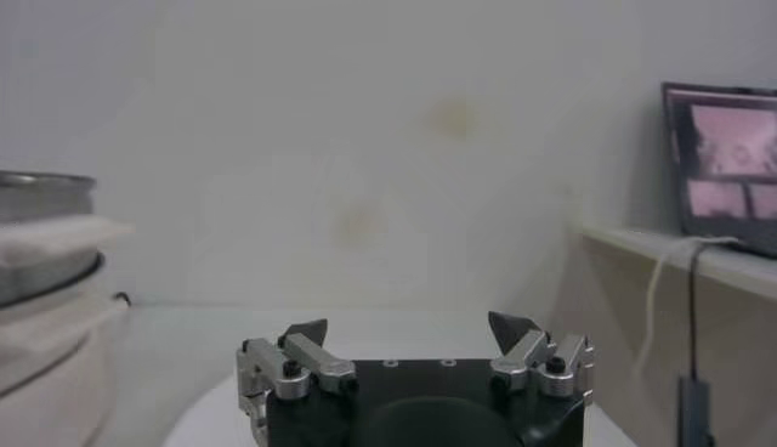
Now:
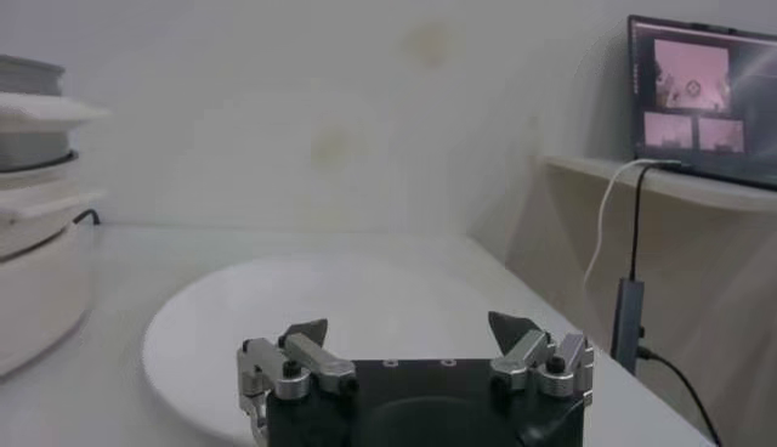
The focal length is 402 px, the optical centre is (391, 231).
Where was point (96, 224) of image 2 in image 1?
[127, 305]
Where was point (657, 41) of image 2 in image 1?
[694, 108]
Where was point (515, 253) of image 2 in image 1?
[554, 329]
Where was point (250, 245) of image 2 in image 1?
[275, 330]
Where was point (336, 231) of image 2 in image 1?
[364, 309]
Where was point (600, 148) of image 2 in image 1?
[642, 217]
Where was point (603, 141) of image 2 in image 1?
[645, 210]
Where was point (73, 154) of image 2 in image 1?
[100, 260]
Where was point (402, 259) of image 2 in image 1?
[432, 345]
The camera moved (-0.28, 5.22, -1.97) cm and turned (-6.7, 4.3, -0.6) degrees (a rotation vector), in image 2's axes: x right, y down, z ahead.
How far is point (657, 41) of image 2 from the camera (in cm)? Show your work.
In image 1: (694, 108)
Lens distortion: small
Without the rotation = (694, 108) rotated by (6.7, -4.3, 0.6) degrees = (662, 66)
Parallax in y = 66 − 41 = 25 px
Pixels from centre = 66 − 231 = -165 px
Depth = (focal length × move down − pixels from centre × move ahead) / parallax = (402 × 5.22 − (-165) × (-1.97)) / 25 = (2098.44 − 325.05) / 25 = 1773.39 / 25 = 70.9 cm
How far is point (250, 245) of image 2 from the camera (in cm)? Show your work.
In image 1: (275, 330)
Lens distortion: small
Without the rotation = (275, 330) rotated by (6.7, -4.3, 0.6) degrees = (244, 282)
Parallax in y = 282 − 245 = 37 px
Pixels from centre = 282 − 231 = 51 px
Depth = (focal length × move down − pixels from centre × move ahead) / parallax = (402 × 5.22 − 51 × (-1.97)) / 37 = (2098.44 − (-100.47)) / 37 = 2198.91 / 37 = 59.4 cm
